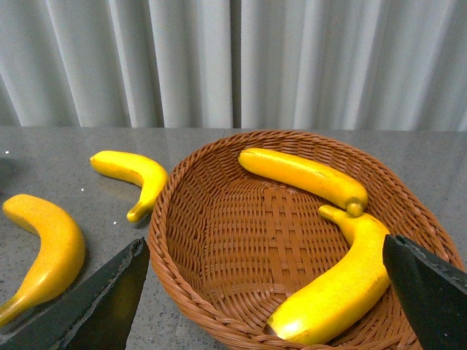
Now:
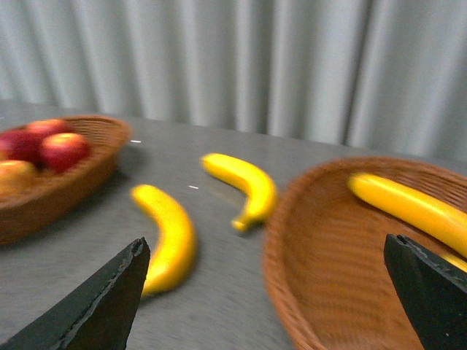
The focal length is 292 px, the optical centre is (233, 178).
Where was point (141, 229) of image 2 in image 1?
[18, 244]
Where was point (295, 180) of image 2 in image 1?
[182, 161]
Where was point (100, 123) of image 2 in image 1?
out of view
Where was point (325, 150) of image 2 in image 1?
[217, 135]
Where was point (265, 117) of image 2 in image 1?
[157, 110]
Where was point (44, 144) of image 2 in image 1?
out of view
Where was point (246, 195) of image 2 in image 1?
[140, 187]
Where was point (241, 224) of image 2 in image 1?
[131, 214]
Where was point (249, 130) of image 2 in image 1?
[142, 126]
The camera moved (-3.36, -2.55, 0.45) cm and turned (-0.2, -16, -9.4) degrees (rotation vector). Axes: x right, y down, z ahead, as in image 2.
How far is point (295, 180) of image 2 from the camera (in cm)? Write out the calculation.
Match in image 1: (182, 161)
Lens distortion: small
With the camera's turn undone = (182, 161) rotated by (0.2, 16, 9.4) degrees = (267, 159)
Parallax in x = 267 - 295 = -28 px
Pixels from centre = 267 - 233 = 34 px
Depth = (focal length · move right - pixels from centre · move ahead) / parallax = (292 · (-3.36) - 34 · 0.45) / (-28) = (-981.12 - 15.3) / (-28) = -996.42 / (-28) = 35.6 cm
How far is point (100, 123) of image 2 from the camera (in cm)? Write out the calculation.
Match in image 1: out of view, so can't triangulate
Estimated depth ≈ 52.9 cm
